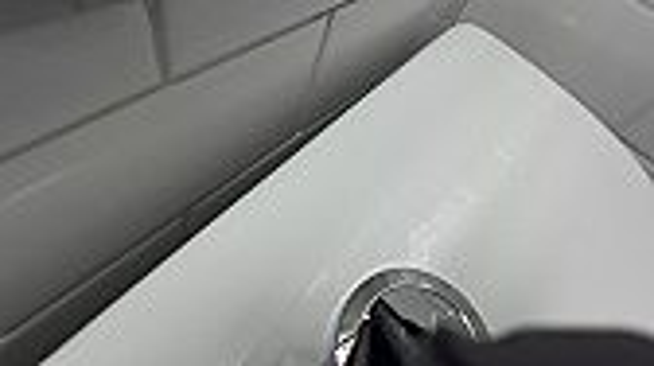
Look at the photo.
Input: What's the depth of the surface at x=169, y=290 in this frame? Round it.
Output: Approximately 22cm
